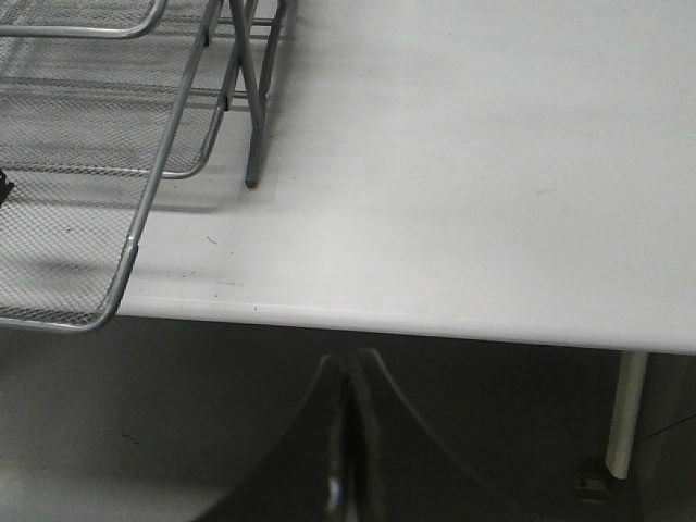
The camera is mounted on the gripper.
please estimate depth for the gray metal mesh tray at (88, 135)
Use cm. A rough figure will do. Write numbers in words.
Forty-seven centimetres.
